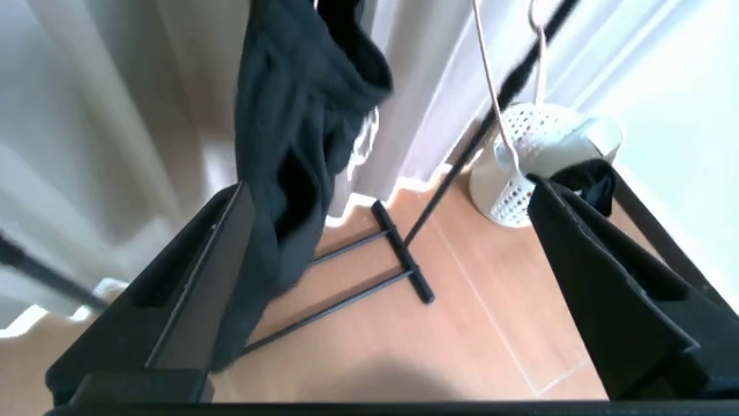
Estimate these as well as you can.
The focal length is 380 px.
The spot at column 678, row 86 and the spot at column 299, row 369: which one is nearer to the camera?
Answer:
spot at column 299, row 369
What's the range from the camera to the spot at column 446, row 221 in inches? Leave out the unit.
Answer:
56.4
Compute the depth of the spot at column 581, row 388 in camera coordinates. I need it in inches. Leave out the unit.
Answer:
47.4
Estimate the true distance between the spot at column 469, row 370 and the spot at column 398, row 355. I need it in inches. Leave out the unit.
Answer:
9.0
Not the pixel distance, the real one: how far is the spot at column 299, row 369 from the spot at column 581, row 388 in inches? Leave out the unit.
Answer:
35.7
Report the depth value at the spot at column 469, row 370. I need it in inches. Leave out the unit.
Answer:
46.2
